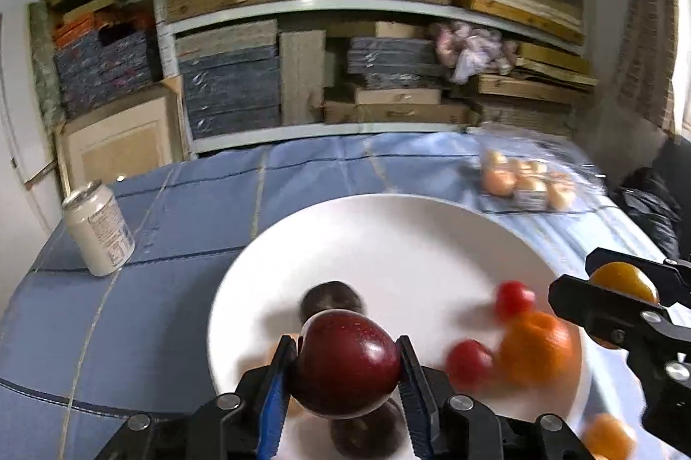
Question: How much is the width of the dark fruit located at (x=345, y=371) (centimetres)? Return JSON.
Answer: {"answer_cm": 3.4}

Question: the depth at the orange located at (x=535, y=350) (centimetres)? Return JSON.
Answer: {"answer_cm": 14.8}

